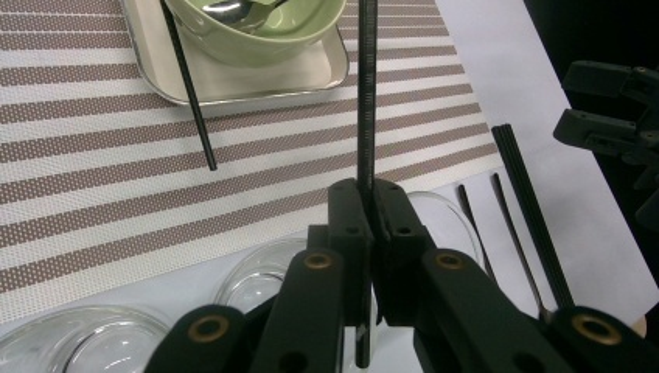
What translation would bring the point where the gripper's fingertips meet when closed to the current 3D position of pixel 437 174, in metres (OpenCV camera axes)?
(0.088, -0.018, 0.192)

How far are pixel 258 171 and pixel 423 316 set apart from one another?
18.2 centimetres

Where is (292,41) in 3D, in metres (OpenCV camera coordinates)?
(-0.021, -0.084, 0.195)

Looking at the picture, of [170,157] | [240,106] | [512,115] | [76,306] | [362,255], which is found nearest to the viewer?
[362,255]

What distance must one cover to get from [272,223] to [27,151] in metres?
0.14

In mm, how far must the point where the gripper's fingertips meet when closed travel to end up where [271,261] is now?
130

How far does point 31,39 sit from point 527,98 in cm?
45.4

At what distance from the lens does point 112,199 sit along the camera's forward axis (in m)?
0.20

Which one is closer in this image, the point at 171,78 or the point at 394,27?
the point at 171,78

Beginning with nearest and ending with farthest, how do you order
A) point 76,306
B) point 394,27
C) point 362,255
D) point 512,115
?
1. point 362,255
2. point 76,306
3. point 394,27
4. point 512,115

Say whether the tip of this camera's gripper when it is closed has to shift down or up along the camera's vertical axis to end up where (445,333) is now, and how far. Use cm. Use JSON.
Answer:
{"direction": "down", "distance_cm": 2.0}

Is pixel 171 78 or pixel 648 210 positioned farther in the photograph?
pixel 648 210

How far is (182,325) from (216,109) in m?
0.20

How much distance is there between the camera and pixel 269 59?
21.6 cm

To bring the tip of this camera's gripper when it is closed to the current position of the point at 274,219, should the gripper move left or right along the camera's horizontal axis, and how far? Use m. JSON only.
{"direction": "left", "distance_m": 0.048}

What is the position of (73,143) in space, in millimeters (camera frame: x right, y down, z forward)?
(-151, -26, 197)

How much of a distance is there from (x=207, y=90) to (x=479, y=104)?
272mm

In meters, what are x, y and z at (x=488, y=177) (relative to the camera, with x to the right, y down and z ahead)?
(0.157, -0.009, 0.332)

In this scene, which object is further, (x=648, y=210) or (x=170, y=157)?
(x=648, y=210)

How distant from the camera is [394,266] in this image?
0.261 ft

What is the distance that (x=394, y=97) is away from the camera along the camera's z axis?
30.9cm

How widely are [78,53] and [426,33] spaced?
0.997 feet

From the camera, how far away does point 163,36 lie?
233 mm

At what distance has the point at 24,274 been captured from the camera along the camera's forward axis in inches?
6.85

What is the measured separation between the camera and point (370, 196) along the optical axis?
10.8cm

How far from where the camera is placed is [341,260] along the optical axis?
0.07 m

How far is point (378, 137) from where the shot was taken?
0.29 m
